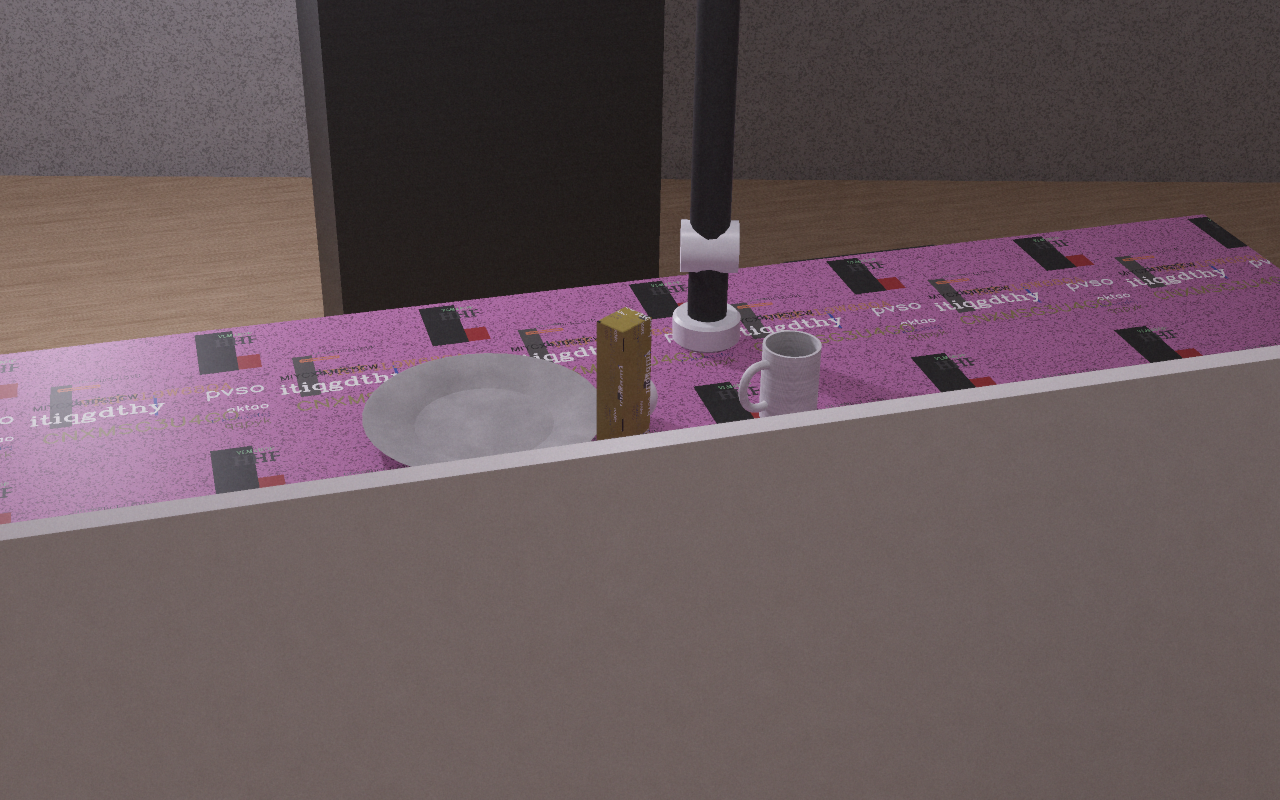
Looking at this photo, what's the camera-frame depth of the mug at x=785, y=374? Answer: Approximately 6.1 ft
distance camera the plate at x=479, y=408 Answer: Approximately 6.3 ft
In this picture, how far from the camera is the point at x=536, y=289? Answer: Approximately 10.8 ft
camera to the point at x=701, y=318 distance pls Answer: Approximately 6.7 ft
